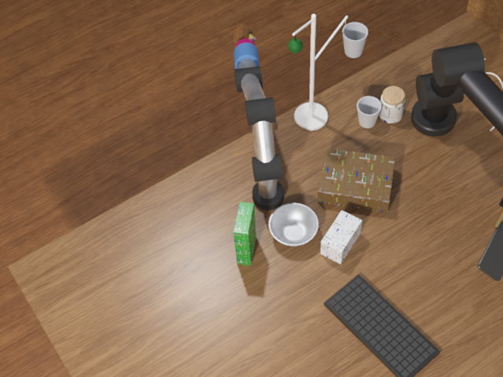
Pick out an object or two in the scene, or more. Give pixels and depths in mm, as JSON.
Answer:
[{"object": "phone", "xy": [493, 256], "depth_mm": 2261}, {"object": "bowl", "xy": [293, 225], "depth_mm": 2529}]

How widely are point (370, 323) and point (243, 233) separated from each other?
0.412 metres

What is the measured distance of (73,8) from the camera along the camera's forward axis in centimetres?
400.5

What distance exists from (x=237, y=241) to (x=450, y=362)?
635 mm

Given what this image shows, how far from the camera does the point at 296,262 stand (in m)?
2.466

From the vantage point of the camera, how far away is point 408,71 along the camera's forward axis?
2.829 m

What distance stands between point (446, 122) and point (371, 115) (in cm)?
23.1

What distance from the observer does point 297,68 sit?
12.328 ft

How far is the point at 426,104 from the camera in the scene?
2567 millimetres

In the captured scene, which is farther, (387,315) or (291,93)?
(291,93)

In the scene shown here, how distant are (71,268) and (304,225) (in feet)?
2.182

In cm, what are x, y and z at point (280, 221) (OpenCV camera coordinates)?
(8.4, 9.5, 252.6)

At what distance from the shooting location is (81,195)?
3.447m

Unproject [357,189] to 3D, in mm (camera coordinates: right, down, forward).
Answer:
(300, 3, 2518)

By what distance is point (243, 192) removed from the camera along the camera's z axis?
2.602 meters

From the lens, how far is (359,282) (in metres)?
2.407

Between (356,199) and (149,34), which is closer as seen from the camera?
(356,199)

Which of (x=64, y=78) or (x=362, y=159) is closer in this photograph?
(x=362, y=159)
